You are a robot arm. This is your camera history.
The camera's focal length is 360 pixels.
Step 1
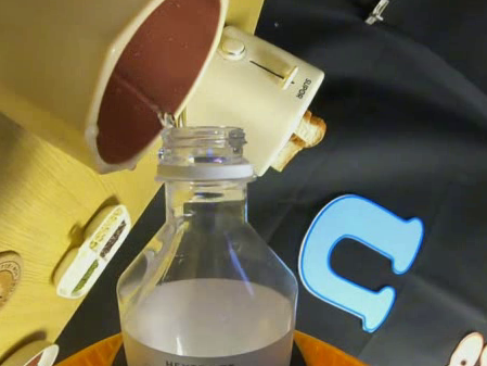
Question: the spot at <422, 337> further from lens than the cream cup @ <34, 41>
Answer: yes

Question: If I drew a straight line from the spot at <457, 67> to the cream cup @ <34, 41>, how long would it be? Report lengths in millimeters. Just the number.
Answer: 1311

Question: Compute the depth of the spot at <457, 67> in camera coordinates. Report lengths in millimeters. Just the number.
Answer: 1018

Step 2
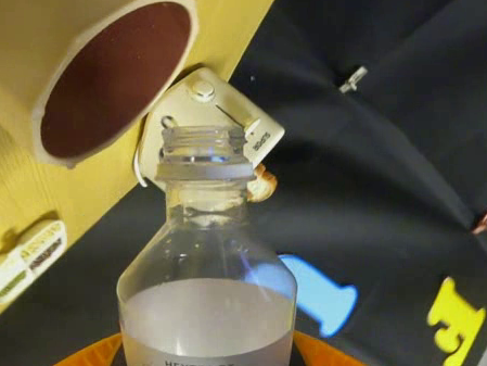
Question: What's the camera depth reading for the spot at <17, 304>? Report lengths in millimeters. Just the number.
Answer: 574

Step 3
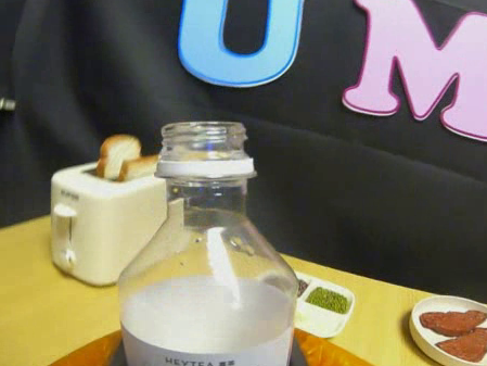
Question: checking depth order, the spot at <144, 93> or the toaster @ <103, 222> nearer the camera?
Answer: toaster @ <103, 222>

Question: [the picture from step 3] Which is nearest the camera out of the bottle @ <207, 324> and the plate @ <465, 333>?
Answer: bottle

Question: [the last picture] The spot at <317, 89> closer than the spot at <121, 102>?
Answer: yes

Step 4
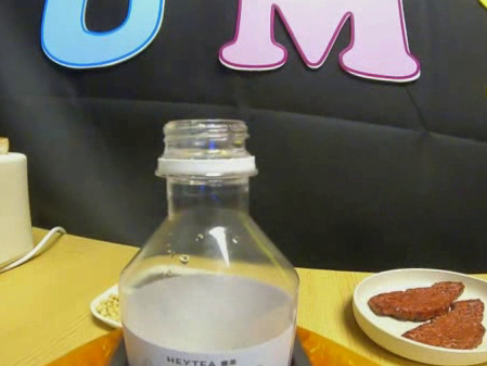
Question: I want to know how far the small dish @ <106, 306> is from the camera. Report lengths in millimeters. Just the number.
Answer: 284

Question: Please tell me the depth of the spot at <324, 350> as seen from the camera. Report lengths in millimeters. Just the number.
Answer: 121

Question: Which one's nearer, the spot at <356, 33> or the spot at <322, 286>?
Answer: spot at <322, 286>

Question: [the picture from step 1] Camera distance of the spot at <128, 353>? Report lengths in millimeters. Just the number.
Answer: 103

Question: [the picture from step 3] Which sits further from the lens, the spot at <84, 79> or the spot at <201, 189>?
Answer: spot at <84, 79>

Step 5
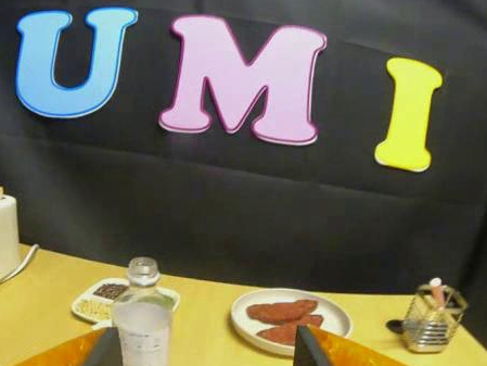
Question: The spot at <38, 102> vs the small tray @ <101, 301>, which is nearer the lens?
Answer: small tray @ <101, 301>

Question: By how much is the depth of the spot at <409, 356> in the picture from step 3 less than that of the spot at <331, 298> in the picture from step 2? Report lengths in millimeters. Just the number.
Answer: 484

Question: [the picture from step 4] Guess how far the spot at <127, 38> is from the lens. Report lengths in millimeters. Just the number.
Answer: 587

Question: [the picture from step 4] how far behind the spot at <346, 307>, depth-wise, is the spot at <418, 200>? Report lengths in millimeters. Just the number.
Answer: 217

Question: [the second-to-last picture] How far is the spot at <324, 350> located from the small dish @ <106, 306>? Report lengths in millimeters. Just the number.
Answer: 230

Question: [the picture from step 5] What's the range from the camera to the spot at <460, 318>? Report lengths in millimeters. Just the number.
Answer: 444

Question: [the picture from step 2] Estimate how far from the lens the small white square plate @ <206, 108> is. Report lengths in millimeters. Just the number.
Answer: 446

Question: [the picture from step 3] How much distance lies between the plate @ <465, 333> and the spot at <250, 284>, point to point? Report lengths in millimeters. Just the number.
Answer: 488

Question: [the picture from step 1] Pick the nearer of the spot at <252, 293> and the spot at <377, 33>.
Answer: spot at <252, 293>

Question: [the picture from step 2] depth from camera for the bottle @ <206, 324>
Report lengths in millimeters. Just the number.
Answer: 94

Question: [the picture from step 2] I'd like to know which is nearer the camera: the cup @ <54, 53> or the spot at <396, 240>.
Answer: cup @ <54, 53>

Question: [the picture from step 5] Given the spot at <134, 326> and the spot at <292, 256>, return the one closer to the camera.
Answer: spot at <134, 326>

